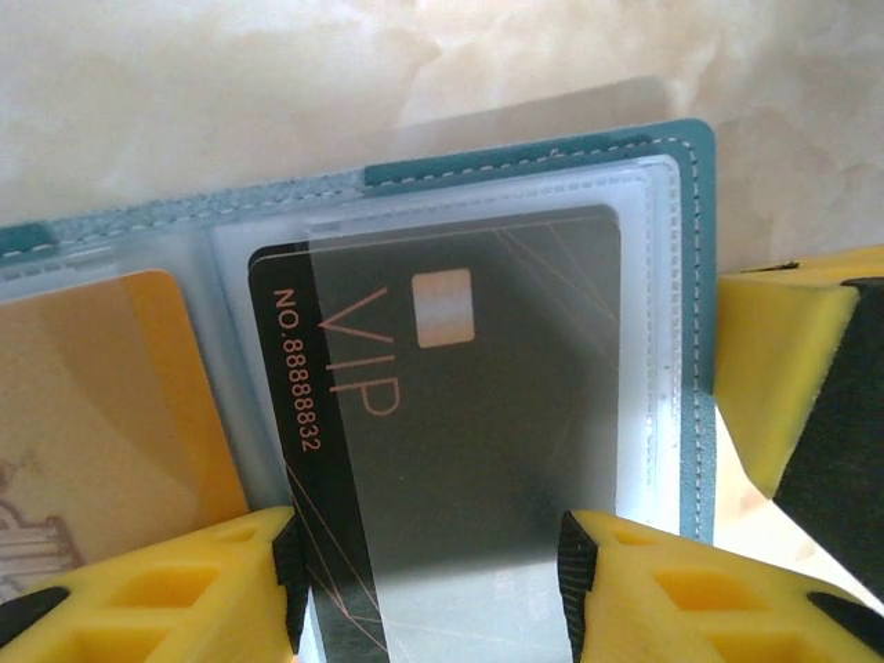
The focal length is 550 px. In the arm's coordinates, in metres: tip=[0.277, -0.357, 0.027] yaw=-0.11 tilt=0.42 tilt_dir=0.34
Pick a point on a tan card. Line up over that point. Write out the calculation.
Tan card: pixel (97, 416)
Going straight down, the gripper lands at: (437, 534)
Error right in the image ≈ -0.048 m
Error up in the image ≈ 0.028 m
Image right, in the arm's axes = (cos(yaw), sin(yaw)) = (cos(-0.11), sin(-0.11)) = (0.994, -0.110)
Image up, in the arm's axes = (-sin(yaw), cos(yaw)) = (0.110, 0.994)
Move = error right · image right + error up · image up = -0.048 · (0.994, -0.110) + 0.028 · (0.110, 0.994) = (-0.045, 0.033) m
Target = tip + move = (0.277, -0.357) + (-0.045, 0.033) = (0.232, -0.324) m
Distance to move = √((-0.045)² + 0.033²) = 0.056 m
Lined up before moving (within 0.02 m)? 0.056 ≥ 0.02, so no
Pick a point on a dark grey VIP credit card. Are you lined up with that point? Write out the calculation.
Dark grey VIP credit card: pixel (470, 416)
Going straight down, the gripper lands at: (437, 534)
Error right in the image ≈ 0.005 m
Error up in the image ≈ 0.022 m
Image right, in the arm's axes = (cos(yaw), sin(yaw)) = (cos(-0.11), sin(-0.11)) = (0.994, -0.110)
Image up, in the arm's axes = (-sin(yaw), cos(yaw)) = (0.110, 0.994)
Move = error right · image right + error up · image up = 0.005 · (0.994, -0.110) + 0.022 · (0.110, 0.994) = (0.007, 0.021) m
Target = tip + move = (0.277, -0.357) + (0.007, 0.021) = (0.284, -0.336) m
Distance to move = √(0.007² + 0.021²) = 0.022 m
Lined up (within 0.02 m)? 0.022 ≥ 0.02, so no
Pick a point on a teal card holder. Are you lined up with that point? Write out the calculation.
Teal card holder: pixel (684, 276)
Going straight down, the gripper lands at: (437, 534)
Error right in the image ≈ 0.045 m
Error up in the image ≈ 0.043 m
Image right, in the arm's axes = (cos(yaw), sin(yaw)) = (cos(-0.11), sin(-0.11)) = (0.994, -0.110)
Image up, in the arm's axes = (-sin(yaw), cos(yaw)) = (0.110, 0.994)
Move = error right · image right + error up · image up = 0.045 · (0.994, -0.110) + 0.043 · (0.110, 0.994) = (0.049, 0.038) m
Target = tip + move = (0.277, -0.357) + (0.049, 0.038) = (0.326, -0.319) m
Distance to move = √(0.049² + 0.038²) = 0.062 m
Lined up (within 0.02 m)? 0.062 ≥ 0.02, so no
